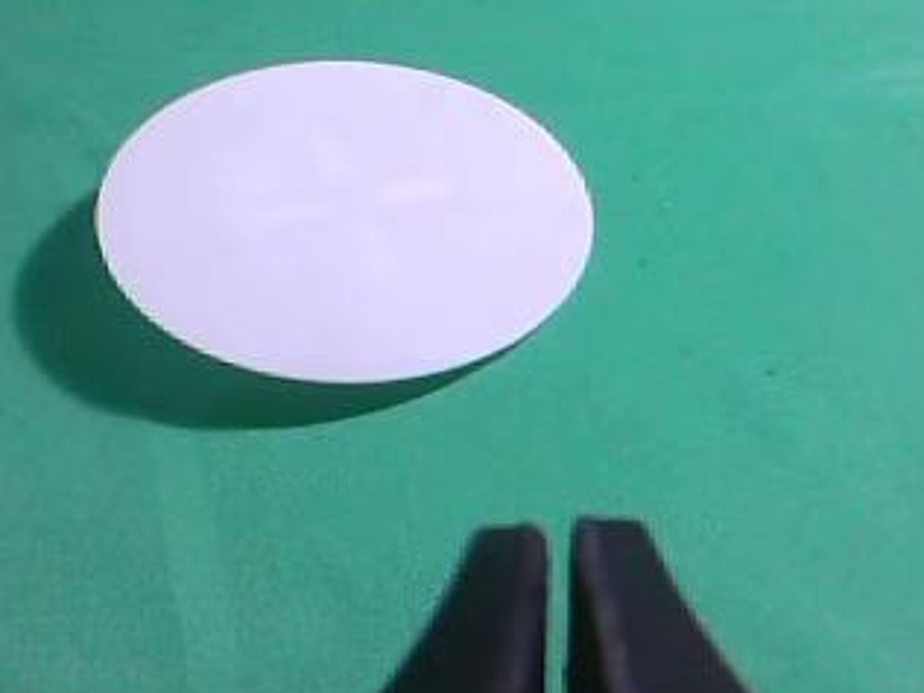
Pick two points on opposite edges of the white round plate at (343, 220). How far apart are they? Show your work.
Actual size ≈ 11.6 cm
Edges: (95, 222), (592, 222)
Size in pixels = 592 - 95 = 497 px
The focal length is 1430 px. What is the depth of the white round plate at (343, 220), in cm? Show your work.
Depth = focal length × actual size / size in pixels = 1430 × 11.6 / 497 = 33.4 cm
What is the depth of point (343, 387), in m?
0.308
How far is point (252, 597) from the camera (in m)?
0.267
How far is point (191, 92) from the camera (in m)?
0.400
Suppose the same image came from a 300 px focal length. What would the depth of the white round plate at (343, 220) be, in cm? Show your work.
Depth = focal length × actual size / size in pixels = 300 × 11.6 / 497 = 7.0 cm
